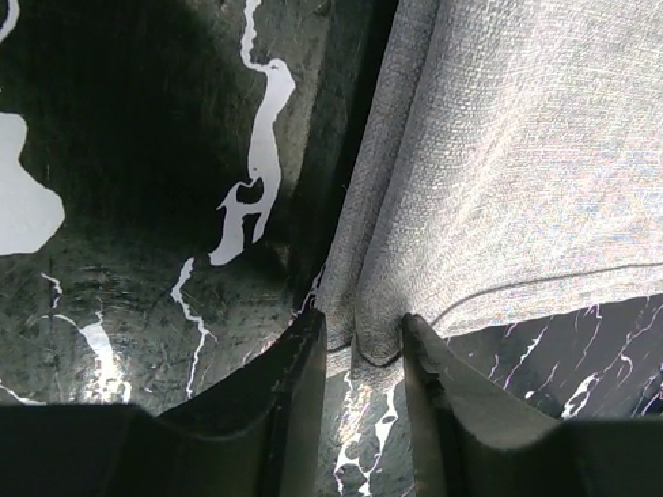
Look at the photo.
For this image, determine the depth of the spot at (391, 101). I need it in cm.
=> About 12.4 centimeters.
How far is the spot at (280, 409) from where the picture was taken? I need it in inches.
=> The spot at (280, 409) sits about 3.1 inches away.
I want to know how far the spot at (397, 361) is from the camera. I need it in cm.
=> Depth: 16.7 centimeters.
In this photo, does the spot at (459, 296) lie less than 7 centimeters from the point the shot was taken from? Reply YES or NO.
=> NO.
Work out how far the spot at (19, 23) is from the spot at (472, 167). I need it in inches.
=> About 3.9 inches.
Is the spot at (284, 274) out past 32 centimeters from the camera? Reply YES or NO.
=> NO.
